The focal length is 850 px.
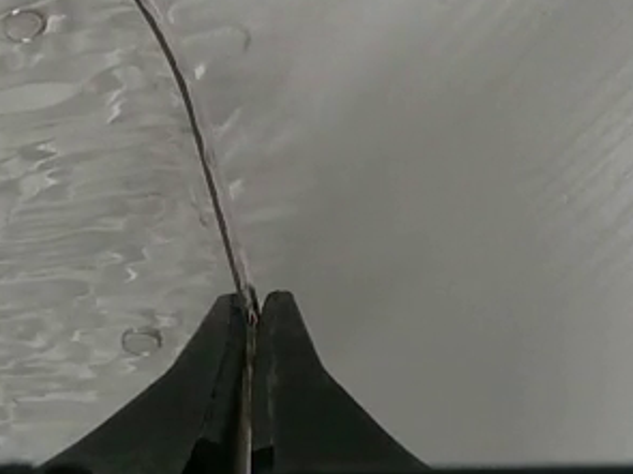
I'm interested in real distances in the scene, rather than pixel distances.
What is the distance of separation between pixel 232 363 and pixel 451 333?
0.073 meters

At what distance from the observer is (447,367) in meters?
0.175

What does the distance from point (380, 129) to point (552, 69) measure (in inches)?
1.24

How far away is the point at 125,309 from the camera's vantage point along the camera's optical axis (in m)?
0.174

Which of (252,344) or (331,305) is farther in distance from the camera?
(331,305)

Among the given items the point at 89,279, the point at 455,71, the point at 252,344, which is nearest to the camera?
the point at 252,344

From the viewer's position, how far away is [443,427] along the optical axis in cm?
18.2

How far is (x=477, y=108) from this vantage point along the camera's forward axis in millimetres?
151

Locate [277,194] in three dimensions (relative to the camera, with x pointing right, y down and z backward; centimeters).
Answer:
(-0.8, -0.8, -16.4)

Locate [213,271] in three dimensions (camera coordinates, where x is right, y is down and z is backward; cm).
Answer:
(-2.1, 0.7, -17.0)

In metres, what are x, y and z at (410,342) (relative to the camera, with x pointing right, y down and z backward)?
(0.019, 0.021, -0.174)

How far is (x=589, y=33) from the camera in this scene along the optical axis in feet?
0.466

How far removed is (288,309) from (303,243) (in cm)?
3.6

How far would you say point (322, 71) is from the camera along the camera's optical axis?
152 mm

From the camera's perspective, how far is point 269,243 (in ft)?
0.554

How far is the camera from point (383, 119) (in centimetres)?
15.4

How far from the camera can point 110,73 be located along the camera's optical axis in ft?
0.506

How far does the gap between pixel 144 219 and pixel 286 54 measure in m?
0.043

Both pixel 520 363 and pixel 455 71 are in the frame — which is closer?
pixel 455 71

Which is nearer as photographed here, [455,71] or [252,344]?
[252,344]

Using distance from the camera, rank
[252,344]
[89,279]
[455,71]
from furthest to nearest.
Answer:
1. [89,279]
2. [455,71]
3. [252,344]
